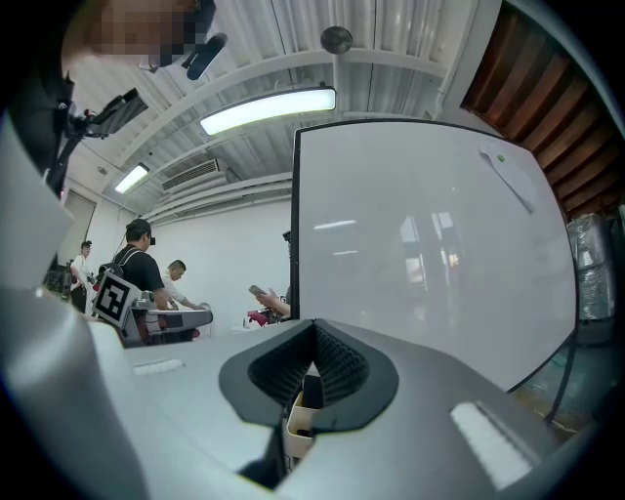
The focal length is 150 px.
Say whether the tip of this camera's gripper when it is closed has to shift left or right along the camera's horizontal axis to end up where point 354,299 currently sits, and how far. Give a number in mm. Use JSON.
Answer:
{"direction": "right", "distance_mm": 87}

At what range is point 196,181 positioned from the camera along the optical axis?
1831mm

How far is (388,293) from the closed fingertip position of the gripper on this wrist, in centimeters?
22.1

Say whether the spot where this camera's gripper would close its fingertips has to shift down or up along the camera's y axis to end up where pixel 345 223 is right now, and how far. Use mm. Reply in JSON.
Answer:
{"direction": "up", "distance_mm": 108}

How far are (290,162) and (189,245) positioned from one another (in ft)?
8.15

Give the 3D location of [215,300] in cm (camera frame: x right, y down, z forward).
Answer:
(-158.1, 83.8, 203.7)

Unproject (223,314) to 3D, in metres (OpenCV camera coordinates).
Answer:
(-1.400, 1.032, 1.952)

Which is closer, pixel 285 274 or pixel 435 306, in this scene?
pixel 435 306

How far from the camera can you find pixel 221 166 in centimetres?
170.4

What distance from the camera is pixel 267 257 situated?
83.25 inches

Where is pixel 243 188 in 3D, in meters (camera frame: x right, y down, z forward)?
(-1.067, -0.898, 2.029)

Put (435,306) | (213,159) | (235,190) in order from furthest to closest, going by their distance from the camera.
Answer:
(235,190) → (213,159) → (435,306)

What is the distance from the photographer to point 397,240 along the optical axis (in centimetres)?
28.3

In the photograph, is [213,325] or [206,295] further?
[206,295]

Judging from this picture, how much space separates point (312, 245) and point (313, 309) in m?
0.13

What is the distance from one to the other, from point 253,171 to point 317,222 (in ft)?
7.60

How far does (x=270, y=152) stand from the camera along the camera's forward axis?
5.795 ft

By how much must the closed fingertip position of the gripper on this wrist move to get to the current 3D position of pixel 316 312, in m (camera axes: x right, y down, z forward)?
(0.013, 0.078, 0.176)

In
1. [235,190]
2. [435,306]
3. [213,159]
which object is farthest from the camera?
[235,190]

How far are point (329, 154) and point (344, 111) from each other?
119.2 cm

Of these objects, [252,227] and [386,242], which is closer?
[386,242]

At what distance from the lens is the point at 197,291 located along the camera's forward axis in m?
2.13

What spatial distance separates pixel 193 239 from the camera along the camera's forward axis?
2.45 metres

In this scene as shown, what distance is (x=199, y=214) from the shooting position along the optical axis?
2522 millimetres

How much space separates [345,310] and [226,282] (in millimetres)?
2364

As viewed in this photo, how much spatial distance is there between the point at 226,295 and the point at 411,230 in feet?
8.14

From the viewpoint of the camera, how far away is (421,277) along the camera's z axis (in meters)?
0.26
